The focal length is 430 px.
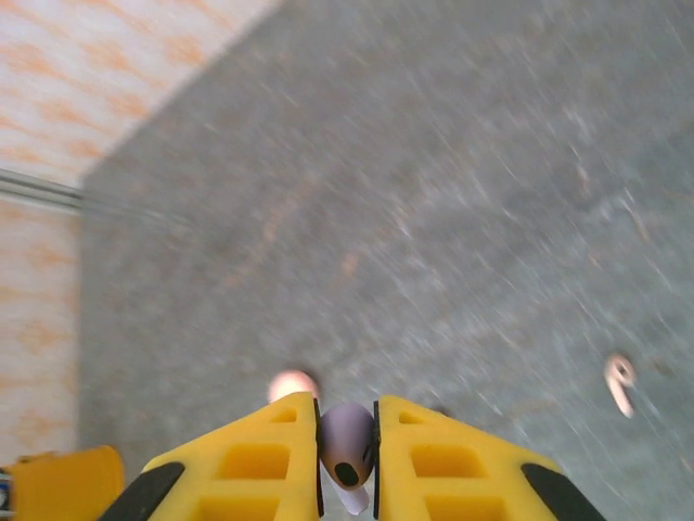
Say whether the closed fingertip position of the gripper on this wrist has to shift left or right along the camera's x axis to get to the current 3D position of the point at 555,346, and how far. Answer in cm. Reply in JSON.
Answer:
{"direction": "right", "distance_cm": 13.3}

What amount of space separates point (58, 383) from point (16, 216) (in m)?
0.299

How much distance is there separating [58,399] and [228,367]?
0.442m

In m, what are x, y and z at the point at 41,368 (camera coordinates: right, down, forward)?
(-0.510, 0.184, 0.691)

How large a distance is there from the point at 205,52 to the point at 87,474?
21.85 inches

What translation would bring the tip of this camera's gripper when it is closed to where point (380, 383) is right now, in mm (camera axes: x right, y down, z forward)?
(23, 68, 253)

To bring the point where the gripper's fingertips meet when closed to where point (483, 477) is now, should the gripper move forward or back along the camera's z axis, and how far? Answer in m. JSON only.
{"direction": "back", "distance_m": 0.029}

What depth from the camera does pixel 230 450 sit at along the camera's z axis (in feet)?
0.227

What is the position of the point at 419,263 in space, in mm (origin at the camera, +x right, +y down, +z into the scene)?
(54, 5, 342)

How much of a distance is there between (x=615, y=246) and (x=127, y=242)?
615mm

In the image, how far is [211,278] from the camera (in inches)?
19.50

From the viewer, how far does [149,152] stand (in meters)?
0.627

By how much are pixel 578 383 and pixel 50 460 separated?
0.587m

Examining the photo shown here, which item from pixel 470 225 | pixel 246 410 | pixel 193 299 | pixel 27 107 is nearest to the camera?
pixel 470 225

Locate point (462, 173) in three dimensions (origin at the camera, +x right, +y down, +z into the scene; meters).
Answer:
(0.087, -0.066, 0.331)

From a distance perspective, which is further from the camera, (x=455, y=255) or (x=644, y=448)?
(x=455, y=255)

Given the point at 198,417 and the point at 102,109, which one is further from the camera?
the point at 102,109

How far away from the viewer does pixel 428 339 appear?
0.327 metres

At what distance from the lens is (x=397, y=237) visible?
0.357 metres

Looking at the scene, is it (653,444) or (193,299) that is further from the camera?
(193,299)

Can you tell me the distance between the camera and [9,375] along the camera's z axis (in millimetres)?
655

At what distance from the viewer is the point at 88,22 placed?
0.488m

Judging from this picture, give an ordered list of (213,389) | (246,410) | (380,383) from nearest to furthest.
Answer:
(380,383)
(246,410)
(213,389)

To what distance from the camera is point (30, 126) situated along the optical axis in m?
0.627

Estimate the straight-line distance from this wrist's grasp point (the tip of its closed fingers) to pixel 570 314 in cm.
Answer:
22.8

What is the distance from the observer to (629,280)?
0.842 ft

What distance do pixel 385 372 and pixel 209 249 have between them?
0.274 m
